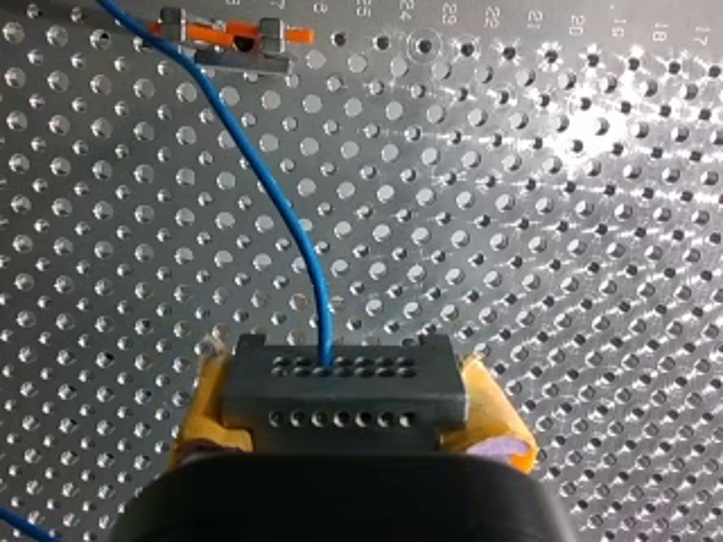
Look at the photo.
[request] Camera distance of pixel [288, 168], in millimeters? Use a full sentence.
[reply] The distance between the camera and pixel [288, 168] comes out to 335 mm.
[request] What's the z-distance of pixel [170, 240] from the camera, in millimeters? Use a full sentence.
[reply] The camera sees pixel [170, 240] at a depth of 341 mm.
[request] From this vantage point, how far off is pixel [53, 274], in millimeters? Use a full sentence.
[reply] The range from the camera to pixel [53, 274] is 341 mm.
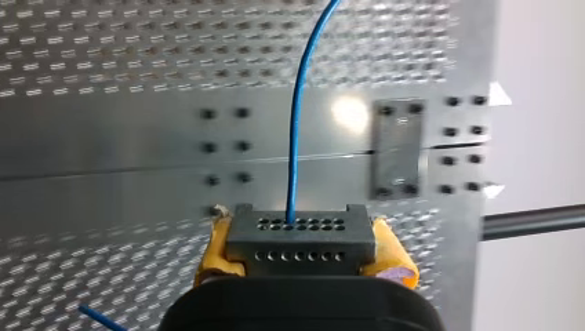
[request] Camera distance of pixel [260, 134], in millimeters? Use a full sentence.
[reply] The distance between the camera and pixel [260, 134] comes out to 386 mm.
[request] What's the z-distance of pixel [55, 215] from the camera, in millimeters? Use a full sentence.
[reply] The camera sees pixel [55, 215] at a depth of 362 mm.
[request] From this vantage point, how far off is pixel [406, 237], in millimeters? Use a full sentence.
[reply] The range from the camera to pixel [406, 237] is 440 mm.
